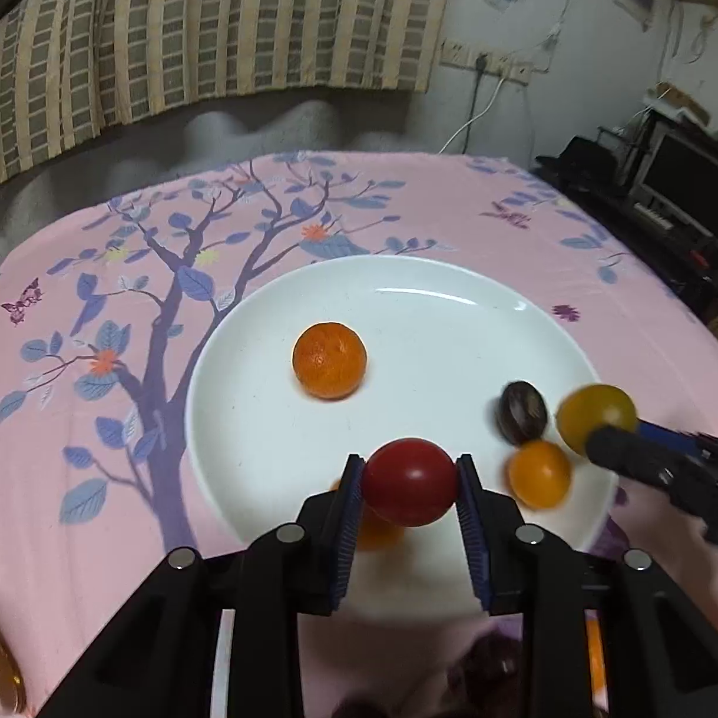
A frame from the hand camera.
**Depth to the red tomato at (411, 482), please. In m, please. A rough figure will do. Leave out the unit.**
0.10

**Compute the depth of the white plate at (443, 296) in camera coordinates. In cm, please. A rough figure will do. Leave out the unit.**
28

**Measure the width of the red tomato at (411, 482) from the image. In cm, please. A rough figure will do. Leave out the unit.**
3

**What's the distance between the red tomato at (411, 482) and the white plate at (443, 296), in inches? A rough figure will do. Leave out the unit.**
8

